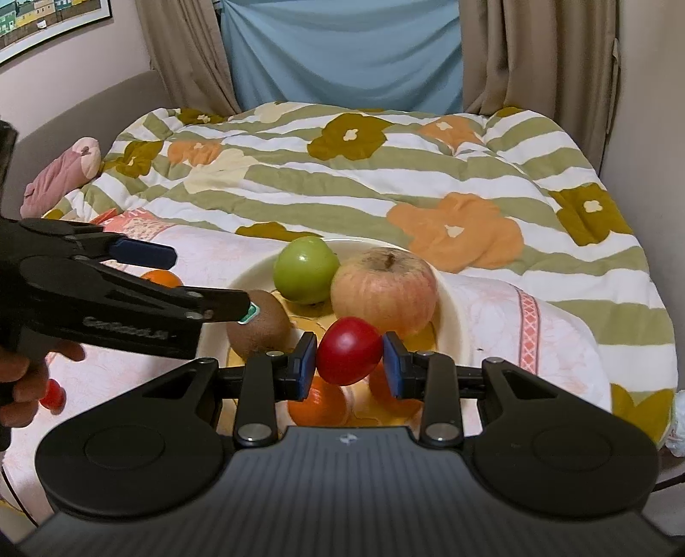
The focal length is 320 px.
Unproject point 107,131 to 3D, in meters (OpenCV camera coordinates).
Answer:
(-1.081, -0.602, 1.044)

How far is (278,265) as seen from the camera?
0.258m

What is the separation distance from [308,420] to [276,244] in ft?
0.751

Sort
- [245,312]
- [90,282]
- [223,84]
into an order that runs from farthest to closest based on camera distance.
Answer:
[223,84] > [245,312] > [90,282]

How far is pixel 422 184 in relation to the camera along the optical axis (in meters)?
0.704

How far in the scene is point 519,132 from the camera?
81.9cm

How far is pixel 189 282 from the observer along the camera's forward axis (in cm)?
31.5

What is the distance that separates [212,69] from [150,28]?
0.515 meters

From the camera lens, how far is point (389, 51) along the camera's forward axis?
45.44 inches

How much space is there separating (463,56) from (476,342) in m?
1.146

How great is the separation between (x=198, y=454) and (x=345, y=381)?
94 mm

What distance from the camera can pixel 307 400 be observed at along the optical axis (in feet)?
0.581

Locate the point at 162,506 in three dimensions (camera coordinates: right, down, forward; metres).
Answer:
(-0.028, 0.037, 0.032)

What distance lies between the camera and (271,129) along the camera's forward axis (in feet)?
3.563

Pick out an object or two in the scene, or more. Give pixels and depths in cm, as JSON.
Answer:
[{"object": "green apple", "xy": [305, 270], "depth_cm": 24.6}, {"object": "large yellow-red apple", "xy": [384, 291], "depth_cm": 19.8}, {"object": "flowered quilt", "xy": [385, 172], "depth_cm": 74.8}, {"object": "small red fruit", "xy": [349, 350], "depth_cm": 13.1}, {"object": "plate", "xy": [450, 300], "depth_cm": 22.5}]

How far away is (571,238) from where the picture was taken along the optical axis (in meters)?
0.546

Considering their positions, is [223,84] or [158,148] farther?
[223,84]

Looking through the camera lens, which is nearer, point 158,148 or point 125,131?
point 158,148
